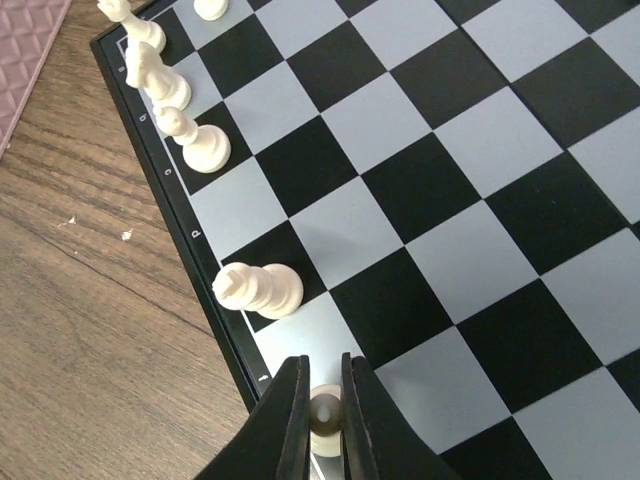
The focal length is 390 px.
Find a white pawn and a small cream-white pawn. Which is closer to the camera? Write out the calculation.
White pawn: at (205, 144), depth ≈ 15.2 cm
Small cream-white pawn: at (270, 290), depth ≈ 11.8 cm
Comparison: 11.8 < 15.2
Answer: small cream-white pawn
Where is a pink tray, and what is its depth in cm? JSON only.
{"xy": [30, 22], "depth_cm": 20.9}
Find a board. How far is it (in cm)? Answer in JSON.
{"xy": [434, 159], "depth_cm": 14.2}
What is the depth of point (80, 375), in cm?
17.5
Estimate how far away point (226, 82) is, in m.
0.170
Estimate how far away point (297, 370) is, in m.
0.082
